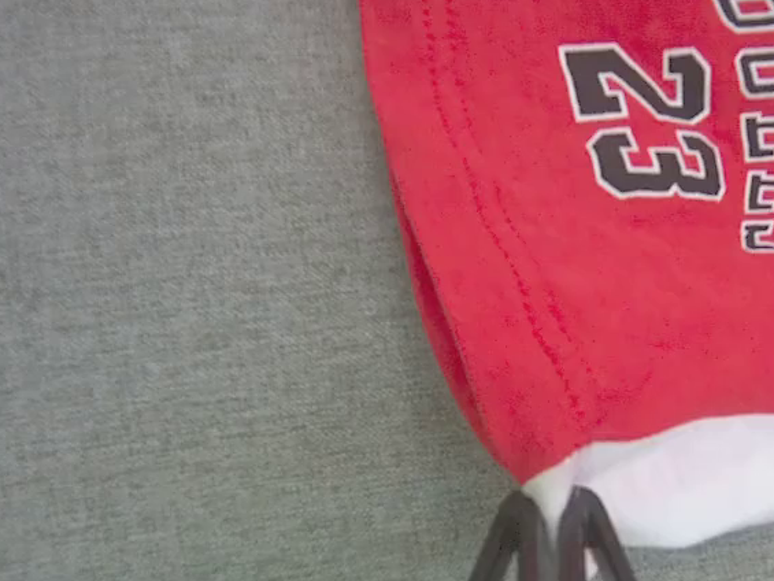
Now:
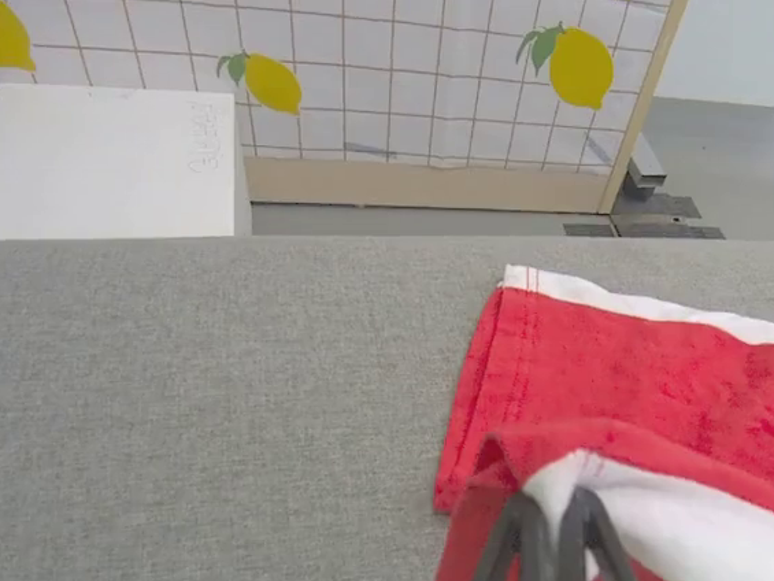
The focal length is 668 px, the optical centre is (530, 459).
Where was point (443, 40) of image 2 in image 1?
out of view
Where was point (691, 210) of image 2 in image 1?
out of view
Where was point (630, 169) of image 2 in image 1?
out of view
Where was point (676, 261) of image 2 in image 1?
out of view
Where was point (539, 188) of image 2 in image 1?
out of view
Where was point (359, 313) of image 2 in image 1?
out of view
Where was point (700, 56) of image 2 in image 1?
out of view
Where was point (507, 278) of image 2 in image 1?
out of view
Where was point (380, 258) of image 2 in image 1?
out of view
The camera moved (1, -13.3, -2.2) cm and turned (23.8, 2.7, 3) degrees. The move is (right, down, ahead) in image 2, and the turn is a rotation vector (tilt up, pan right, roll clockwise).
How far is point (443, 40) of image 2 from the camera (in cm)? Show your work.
In image 1: out of view, so can't triangulate
Depth by eye ≈ 69.9 cm
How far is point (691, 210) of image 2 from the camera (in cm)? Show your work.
In image 1: out of view, so can't triangulate
Depth by eye ≈ 98.8 cm
